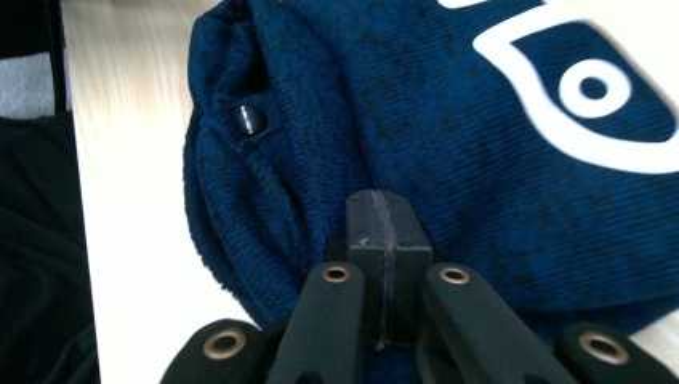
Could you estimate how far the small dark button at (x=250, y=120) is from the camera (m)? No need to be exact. Approximately 0.13 m.
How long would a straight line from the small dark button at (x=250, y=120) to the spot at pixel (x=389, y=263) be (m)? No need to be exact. Close to 0.08 m.
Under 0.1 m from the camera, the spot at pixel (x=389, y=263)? yes
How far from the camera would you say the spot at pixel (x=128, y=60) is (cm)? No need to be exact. The spot at pixel (x=128, y=60) sits about 23 cm away.
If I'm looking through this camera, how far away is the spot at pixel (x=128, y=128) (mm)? About 198 mm.
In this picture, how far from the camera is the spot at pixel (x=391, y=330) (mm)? I'd estimate 80 mm.
